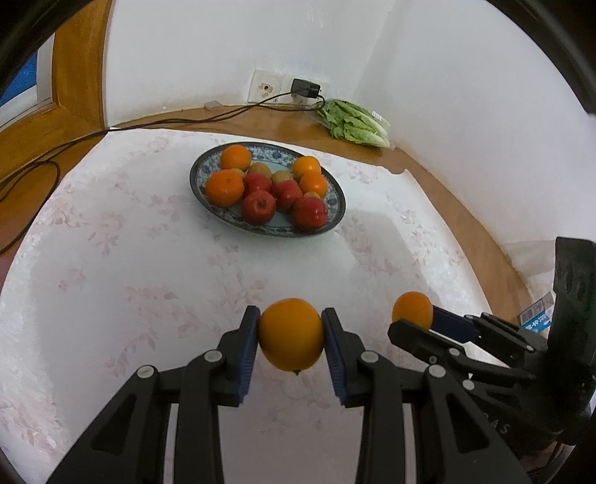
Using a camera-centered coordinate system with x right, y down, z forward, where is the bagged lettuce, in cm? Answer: (14.1, -31.2, 45.8)
